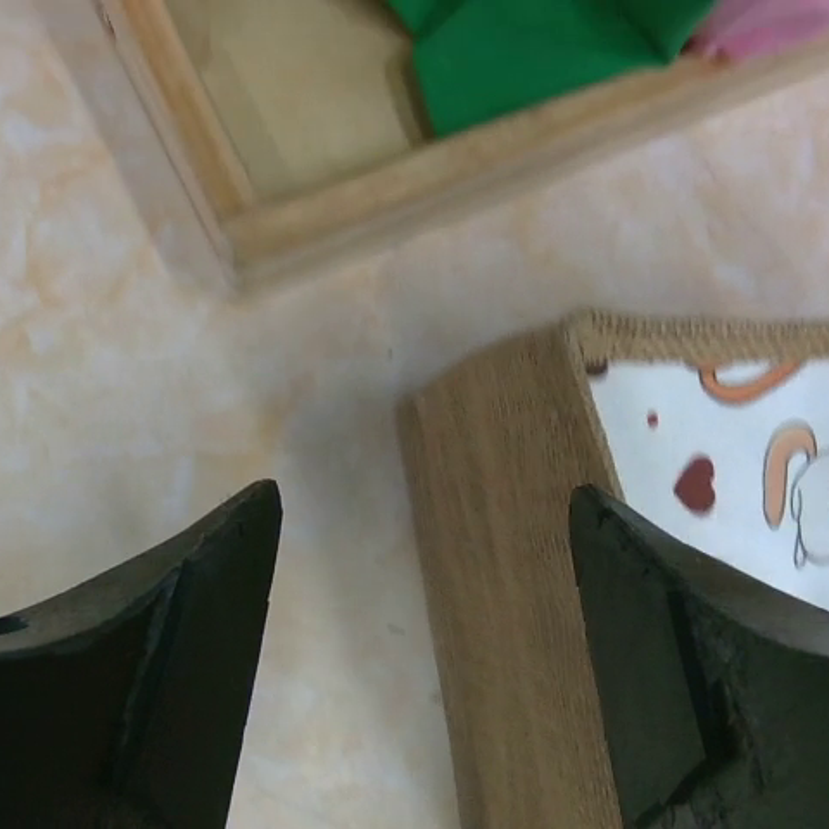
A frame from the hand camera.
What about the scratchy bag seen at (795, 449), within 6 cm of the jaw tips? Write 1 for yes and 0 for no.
0

